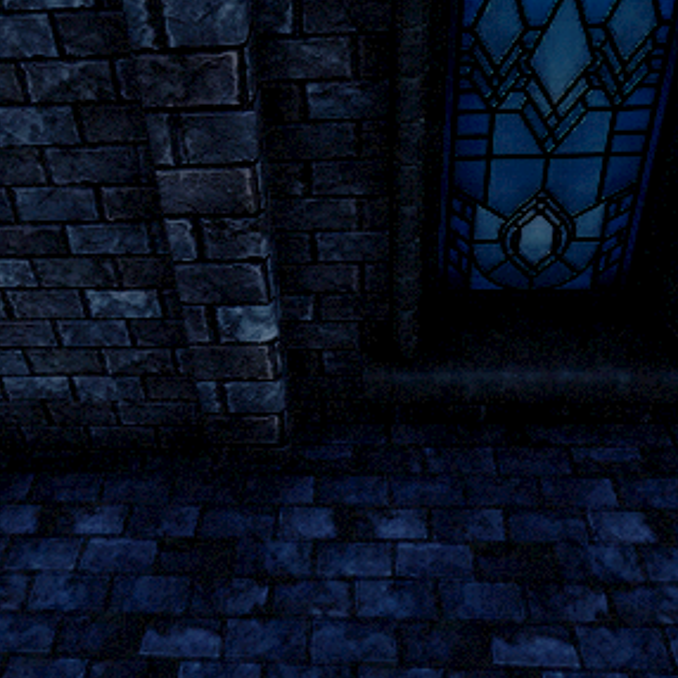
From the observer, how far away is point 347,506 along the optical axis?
158 inches

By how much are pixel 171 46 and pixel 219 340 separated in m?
1.45

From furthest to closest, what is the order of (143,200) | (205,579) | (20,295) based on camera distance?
(205,579), (20,295), (143,200)

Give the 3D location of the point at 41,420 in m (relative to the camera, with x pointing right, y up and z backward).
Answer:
(-1.60, -0.40, -4.11)

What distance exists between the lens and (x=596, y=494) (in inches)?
159

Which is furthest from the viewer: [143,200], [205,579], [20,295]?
[205,579]

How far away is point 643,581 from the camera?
12.2 ft

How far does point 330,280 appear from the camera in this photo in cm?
368

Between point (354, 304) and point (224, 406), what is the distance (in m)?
0.83

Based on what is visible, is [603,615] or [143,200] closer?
[143,200]

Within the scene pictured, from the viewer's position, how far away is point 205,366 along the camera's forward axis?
12.2ft

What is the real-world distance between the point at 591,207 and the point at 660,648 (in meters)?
1.90

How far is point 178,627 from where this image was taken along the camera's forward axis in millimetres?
3593

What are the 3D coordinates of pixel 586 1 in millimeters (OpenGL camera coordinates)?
(1006, 1384, -2942)

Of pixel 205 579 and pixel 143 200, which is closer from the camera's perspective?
pixel 143 200

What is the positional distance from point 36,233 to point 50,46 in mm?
904

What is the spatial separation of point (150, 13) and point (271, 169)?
3.03 ft

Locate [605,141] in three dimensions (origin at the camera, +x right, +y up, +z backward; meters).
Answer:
(1.20, 0.92, -3.39)

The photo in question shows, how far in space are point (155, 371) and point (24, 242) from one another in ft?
3.02

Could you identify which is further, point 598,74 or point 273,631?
point 273,631

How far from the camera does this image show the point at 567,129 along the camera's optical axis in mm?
3349

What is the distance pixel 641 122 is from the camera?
332cm

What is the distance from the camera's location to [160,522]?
397cm
